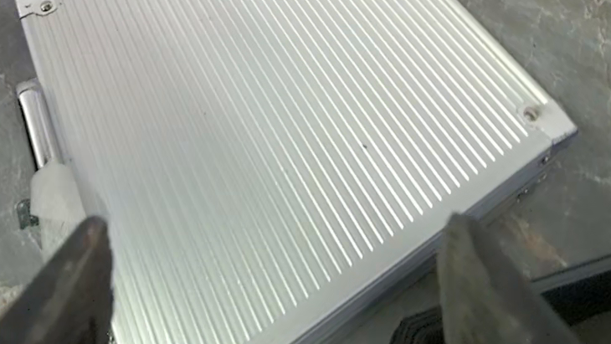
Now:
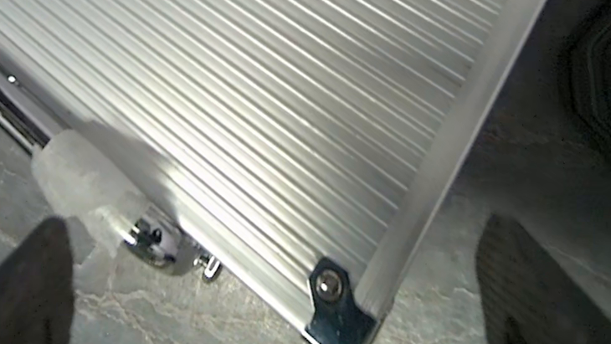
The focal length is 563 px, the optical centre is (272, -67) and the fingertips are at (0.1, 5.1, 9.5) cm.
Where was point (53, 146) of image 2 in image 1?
[51, 170]
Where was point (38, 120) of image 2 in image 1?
[51, 151]
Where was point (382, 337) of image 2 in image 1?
out of view
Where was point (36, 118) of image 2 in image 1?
[50, 149]
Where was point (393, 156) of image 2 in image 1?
[254, 310]
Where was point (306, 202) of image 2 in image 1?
[185, 306]
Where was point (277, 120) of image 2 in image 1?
[194, 241]
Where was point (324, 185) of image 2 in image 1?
[202, 302]
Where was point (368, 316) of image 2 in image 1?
out of view
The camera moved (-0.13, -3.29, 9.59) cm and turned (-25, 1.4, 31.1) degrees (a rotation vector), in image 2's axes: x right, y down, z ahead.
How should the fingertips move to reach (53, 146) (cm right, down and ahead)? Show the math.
Match in image 1: (51, 170)
Lens distortion: small
With the camera's turn undone = (51, 170) rotated by (25, -1.4, -31.1) degrees = (138, -4)
Parallax in y = -4 − 146 = -150 px
Pixels from centre = -4 − (-67) = 63 px
Depth = (focal length × move down − pixels from centre × move ahead) ÷ parallax = (563 × (-3.29) − 63 × 9.59) ÷ (-150) = (-1852.27 − 604.17) ÷ (-150) = -2456.44 ÷ (-150) = 16.4 cm
Right of the camera ≈ -6.4 cm
Down from the camera ≈ 5.8 cm
Offset = (right, down, depth) − fingertips = (-6.4, 5.8, 16.4) − (0.1, 5.1, 9.5) = (-6.5, 0.7, 6.9) cm
Between the fingers? no
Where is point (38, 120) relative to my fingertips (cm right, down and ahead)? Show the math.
Match in image 1: (51, 151)
Lens distortion: small
With the camera's turn undone = (51, 151) rotated by (25, -1.4, -31.1) degrees = (128, -16)
Parallax in y = -16 − 120 = -136 px
Pixels from centre = -16 − (-67) = 51 px
Depth = (focal length × move down − pixels from centre × move ahead) ÷ parallax = (563 × (-3.29) − 51 × 9.59) ÷ (-136) = (-1852.27 − 489.09) ÷ (-136) = -2341.36 ÷ (-136) = 17.2 cm
Right of the camera ≈ -7.2 cm
Down from the camera ≈ 5.3 cm
Offset = (right, down, depth) − fingertips = (-7.2, 5.3, 17.2) − (0.1, 5.1, 9.5) = (-7.3, 0.2, 7.7) cm
Between the fingers? no
